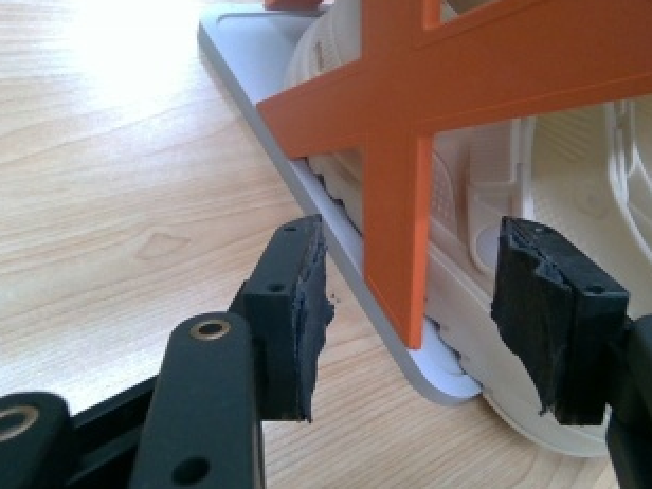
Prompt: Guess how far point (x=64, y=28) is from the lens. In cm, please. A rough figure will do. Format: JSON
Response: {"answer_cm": 24}

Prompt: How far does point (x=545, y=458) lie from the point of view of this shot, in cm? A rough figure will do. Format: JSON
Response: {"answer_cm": 20}

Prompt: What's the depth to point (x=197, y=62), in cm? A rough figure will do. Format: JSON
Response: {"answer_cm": 26}

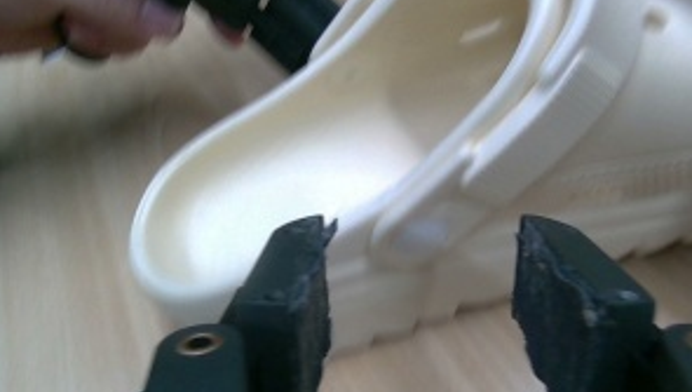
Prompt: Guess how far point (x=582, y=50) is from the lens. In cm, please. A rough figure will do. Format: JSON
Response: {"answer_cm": 13}

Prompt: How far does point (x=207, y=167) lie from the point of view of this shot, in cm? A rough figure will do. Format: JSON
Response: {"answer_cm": 19}

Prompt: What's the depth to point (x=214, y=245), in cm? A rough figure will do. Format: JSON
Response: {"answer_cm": 18}

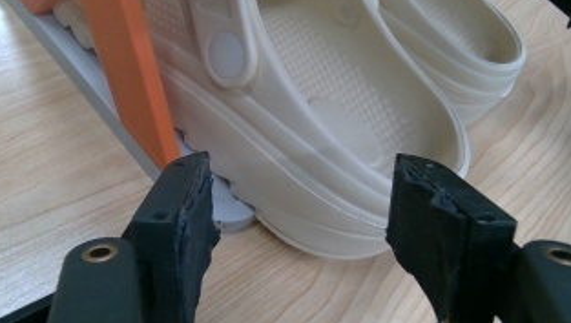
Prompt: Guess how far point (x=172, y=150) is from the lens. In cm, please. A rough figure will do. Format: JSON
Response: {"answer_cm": 16}

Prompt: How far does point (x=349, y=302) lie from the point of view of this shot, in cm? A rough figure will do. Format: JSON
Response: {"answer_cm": 18}

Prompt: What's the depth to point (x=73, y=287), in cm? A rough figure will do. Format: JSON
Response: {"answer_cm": 6}

